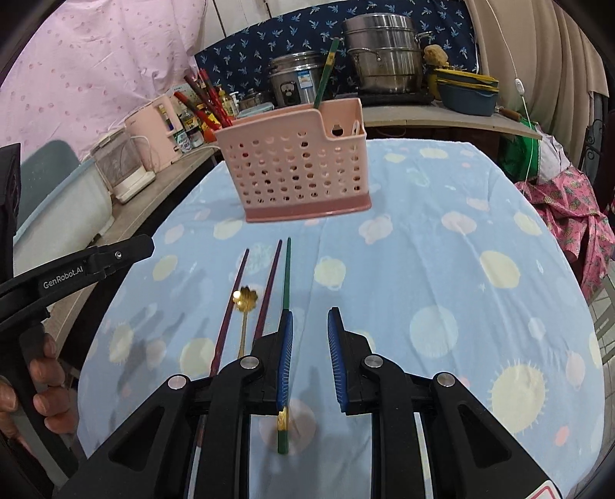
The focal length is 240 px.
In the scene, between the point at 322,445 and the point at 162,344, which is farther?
the point at 162,344

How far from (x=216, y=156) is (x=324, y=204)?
541 millimetres

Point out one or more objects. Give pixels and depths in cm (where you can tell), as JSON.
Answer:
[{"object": "gold flower spoon", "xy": [246, 299], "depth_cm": 24.0}, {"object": "green chopstick", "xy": [286, 273], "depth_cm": 26.3}, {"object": "steamer pot", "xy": [381, 54]}, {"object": "pink perforated utensil basket", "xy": [300, 177], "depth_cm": 28.6}, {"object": "rice cooker", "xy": [296, 77], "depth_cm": 72.1}]

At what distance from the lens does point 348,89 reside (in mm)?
986

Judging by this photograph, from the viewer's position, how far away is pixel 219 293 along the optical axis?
0.26 metres

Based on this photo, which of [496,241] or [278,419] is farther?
[496,241]

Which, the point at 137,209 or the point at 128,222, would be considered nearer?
the point at 128,222

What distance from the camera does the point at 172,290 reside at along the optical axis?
28.4 cm

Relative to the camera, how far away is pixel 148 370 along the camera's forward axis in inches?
7.97

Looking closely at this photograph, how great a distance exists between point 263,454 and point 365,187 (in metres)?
0.32

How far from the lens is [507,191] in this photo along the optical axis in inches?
11.12

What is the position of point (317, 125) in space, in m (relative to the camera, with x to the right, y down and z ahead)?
(0.009, -0.148, 0.237)

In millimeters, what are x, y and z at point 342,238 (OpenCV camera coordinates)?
(39, -24, 281)

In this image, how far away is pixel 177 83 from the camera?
85.3cm

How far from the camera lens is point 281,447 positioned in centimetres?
13.7

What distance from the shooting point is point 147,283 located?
12.08 inches

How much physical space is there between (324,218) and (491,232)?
222 millimetres

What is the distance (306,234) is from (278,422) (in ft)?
0.71
